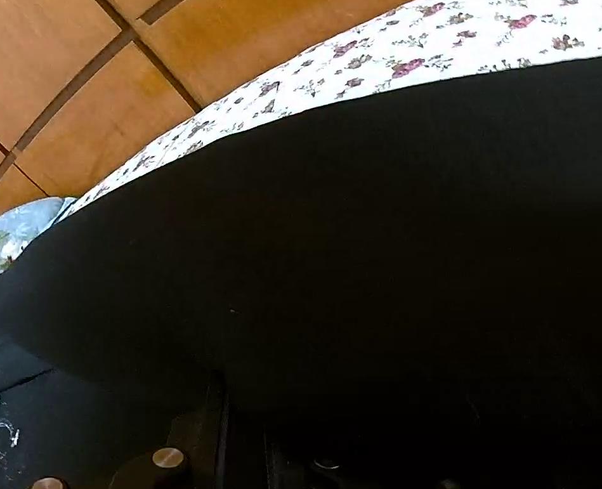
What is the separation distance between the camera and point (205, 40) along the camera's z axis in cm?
45.5

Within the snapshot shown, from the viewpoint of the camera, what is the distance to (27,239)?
1.786ft

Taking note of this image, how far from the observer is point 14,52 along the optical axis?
17.20 inches

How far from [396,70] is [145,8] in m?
0.36

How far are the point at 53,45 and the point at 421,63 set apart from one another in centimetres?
51.3

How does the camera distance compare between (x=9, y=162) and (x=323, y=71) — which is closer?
(x=323, y=71)

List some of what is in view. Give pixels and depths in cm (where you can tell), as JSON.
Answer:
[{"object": "bedspread", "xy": [501, 26], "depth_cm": 23.2}, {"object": "pants", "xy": [374, 229]}]

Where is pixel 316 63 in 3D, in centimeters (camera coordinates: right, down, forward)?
(2.0, -18.6, 37.1)

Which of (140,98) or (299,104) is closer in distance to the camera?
(299,104)

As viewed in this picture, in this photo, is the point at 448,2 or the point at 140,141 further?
the point at 140,141

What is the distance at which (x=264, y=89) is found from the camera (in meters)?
0.39

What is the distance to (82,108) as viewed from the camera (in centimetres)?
52.2

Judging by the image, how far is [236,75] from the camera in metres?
0.49

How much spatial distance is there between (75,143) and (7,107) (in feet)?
0.50

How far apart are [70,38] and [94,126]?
6.20 inches

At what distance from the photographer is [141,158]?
48.5cm

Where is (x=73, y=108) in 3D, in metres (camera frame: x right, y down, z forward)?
(-0.354, -0.229, 0.521)

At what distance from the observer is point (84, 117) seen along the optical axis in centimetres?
53.5
